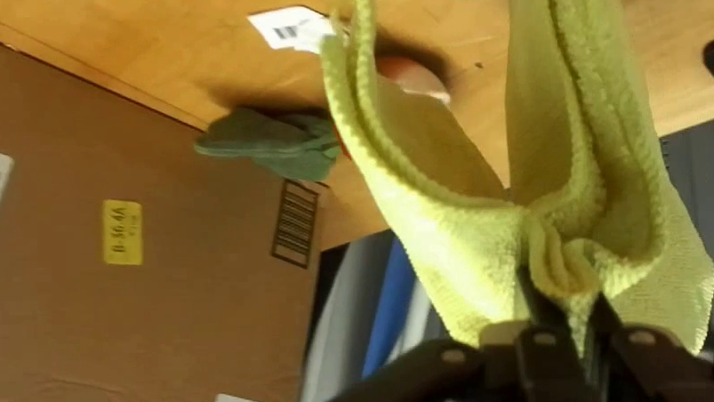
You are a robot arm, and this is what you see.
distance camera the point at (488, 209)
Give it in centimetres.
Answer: 16.2 centimetres.
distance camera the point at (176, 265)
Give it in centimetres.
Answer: 51.3 centimetres.
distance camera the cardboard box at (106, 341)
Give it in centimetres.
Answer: 46.6 centimetres.
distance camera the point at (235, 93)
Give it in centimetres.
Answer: 51.4 centimetres.
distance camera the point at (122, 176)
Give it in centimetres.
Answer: 51.4 centimetres.
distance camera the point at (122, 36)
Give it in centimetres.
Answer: 47.2 centimetres.
